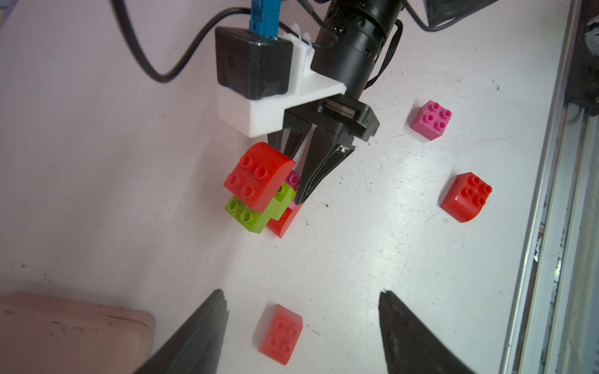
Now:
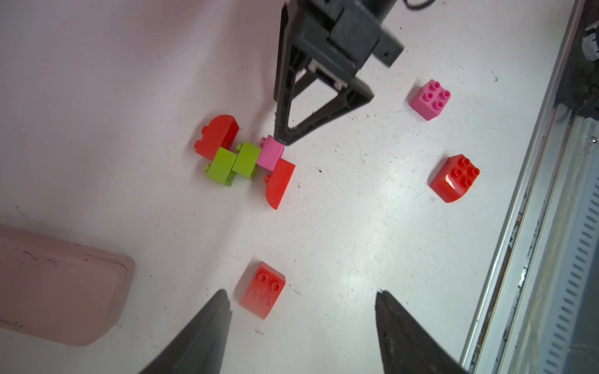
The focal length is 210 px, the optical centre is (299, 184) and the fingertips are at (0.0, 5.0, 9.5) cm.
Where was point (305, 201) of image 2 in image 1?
[314, 238]
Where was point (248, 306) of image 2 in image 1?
[268, 354]
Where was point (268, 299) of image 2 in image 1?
[287, 345]
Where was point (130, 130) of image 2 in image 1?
[142, 189]
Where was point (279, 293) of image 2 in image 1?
[297, 337]
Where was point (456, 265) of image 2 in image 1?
[479, 287]
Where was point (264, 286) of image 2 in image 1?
[282, 332]
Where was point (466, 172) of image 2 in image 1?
[477, 190]
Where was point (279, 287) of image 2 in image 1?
[297, 332]
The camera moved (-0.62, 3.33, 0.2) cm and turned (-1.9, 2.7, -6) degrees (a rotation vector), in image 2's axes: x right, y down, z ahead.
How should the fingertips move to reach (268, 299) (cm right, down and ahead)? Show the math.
Match in image 1: (287, 345)
Lens distortion: small
Corrected for the turn = (287, 345) rotated by (1.9, -2.7, 6) degrees = (261, 332)
Shift in y = 332 - 299 = 33 px
Pixels from centre = 332 - 184 = 148 px
Depth = (focal length * move down - pixels from centre * move ahead) / shift = (210 * 3.33 - 148 * 0.2) / 33 = (699.3 - 29.6) / 33 = 669.7 / 33 = 20.3 cm
Right of the camera: about -3.1 cm
Down from the camera: about 10.4 cm
From the fingertips = (right, down, depth) - fingertips = (-3.1, 10.4, 20.3) - (0.0, 5.0, 9.5) = (-3.1, 5.4, 10.8) cm
Between the fingers? no
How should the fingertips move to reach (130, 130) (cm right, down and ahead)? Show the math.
Match in image 1: (142, 189)
Lens distortion: small, but non-square pixels can throw off triangulation
Estimated depth: about 23.2 cm
Right of the camera: about -18.7 cm
Down from the camera: about -5.6 cm
From the fingertips = (right, down, depth) - fingertips = (-18.7, -5.6, 23.2) - (0.0, 5.0, 9.5) = (-18.7, -10.6, 13.7) cm
Between the fingers? no
